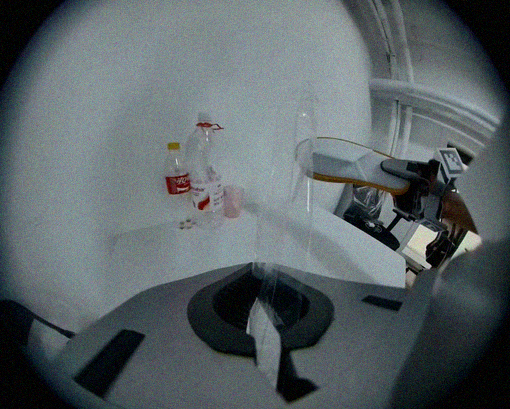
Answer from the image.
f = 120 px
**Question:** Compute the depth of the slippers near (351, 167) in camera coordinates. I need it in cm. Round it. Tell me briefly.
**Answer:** 20 cm, roughly.

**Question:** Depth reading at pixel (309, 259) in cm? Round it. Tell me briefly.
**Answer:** About 27 cm from the camera.

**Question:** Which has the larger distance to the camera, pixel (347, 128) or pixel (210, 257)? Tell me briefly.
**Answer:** That's pixel (347, 128).

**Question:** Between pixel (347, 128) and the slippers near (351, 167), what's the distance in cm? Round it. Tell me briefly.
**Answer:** Approximately 91 cm.

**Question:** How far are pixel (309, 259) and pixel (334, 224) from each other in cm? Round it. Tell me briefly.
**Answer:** Around 24 cm.

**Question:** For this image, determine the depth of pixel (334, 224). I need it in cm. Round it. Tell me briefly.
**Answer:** About 43 cm from the camera.

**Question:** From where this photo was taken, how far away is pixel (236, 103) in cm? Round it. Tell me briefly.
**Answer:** Pixel (236, 103) sits about 29 cm away.

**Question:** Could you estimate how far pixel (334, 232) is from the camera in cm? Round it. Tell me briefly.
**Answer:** About 38 cm.

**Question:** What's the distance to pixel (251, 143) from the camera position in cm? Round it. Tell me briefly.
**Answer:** Pixel (251, 143) sits about 38 cm away.

